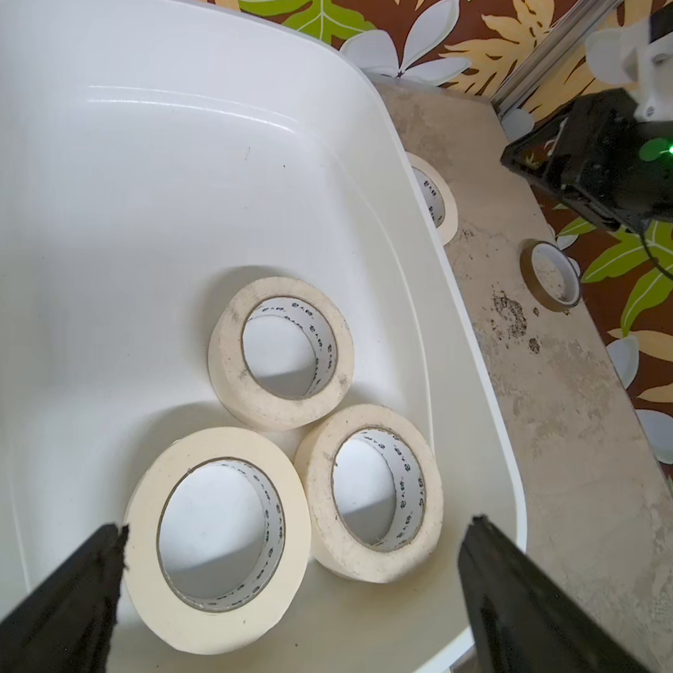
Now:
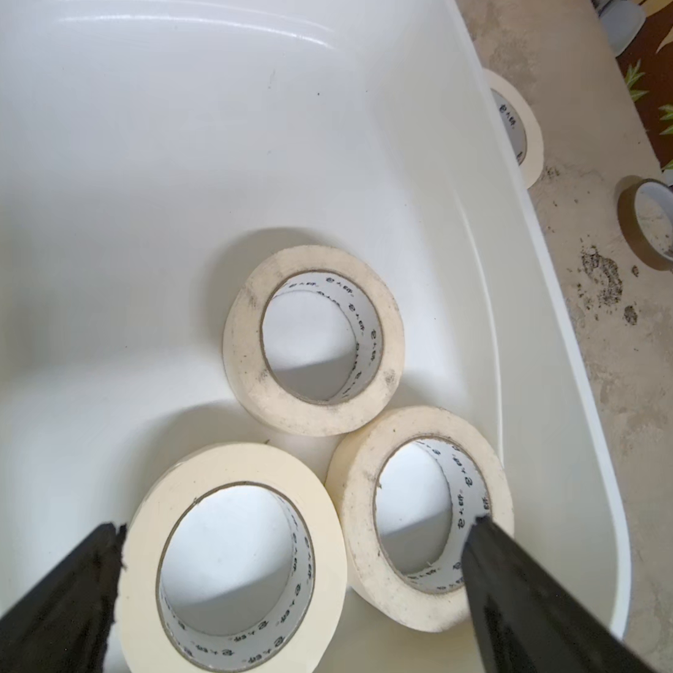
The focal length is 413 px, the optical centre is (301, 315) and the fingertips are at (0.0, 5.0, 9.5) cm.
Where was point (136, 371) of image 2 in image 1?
[137, 374]
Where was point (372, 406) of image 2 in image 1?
[329, 402]
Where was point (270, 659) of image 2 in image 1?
[249, 601]
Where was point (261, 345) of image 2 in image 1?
[242, 351]
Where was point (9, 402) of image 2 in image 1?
[37, 393]
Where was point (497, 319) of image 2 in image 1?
[424, 338]
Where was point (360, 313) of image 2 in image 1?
[319, 333]
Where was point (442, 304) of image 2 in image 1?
[383, 330]
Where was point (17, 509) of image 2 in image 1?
[39, 486]
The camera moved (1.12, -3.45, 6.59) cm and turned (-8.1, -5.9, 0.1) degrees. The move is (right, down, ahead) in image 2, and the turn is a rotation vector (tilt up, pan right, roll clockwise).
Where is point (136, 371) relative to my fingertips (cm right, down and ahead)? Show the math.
Match in image 1: (137, 374)
Lens distortion: small
Corrected for the turn = (137, 374) rotated by (8.1, 5.9, -0.1) degrees = (186, 314)
Disparity in y = 314 - 371 = -57 px
Pixels from centre = 314 - 315 = -1 px
Depth = (focal length * move down - pixels from centre * move ahead) / disparity = (413 * (-3.45) - (-1) * 6.59) / (-57) = (-1424.85 - (-6.59)) / (-57) = -1418.26 / (-57) = 24.9 cm
Right of the camera: about -10.0 cm
Down from the camera: about 3.2 cm
From the fingertips = (right, down, depth) - fingertips = (-10.0, 3.2, 24.9) - (0.0, 5.0, 9.5) = (-10.0, -1.8, 15.4) cm
Would the fingertips close on that exact spot? no
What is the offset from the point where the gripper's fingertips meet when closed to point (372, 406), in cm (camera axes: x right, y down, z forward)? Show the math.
Match in image 1: (329, 402)
Lens distortion: small
Corrected for the turn = (329, 402) rotated by (8.1, 5.9, -0.1) degrees = (371, 343)
Disparity in y = 343 - 406 = -63 px
Pixels from centre = 343 - 315 = 28 px
Depth = (focal length * move down - pixels from centre * move ahead) / disparity = (413 * (-3.45) - 28 * 6.59) / (-63) = (-1424.85 - 184.52) / (-63) = -1609.37 / (-63) = 25.5 cm
Right of the camera: about 4.4 cm
Down from the camera: about 5.3 cm
From the fingertips = (right, down, depth) - fingertips = (4.4, 5.3, 25.5) - (0.0, 5.0, 9.5) = (4.4, 0.3, 16.0) cm
Would the fingertips close on that exact spot? no
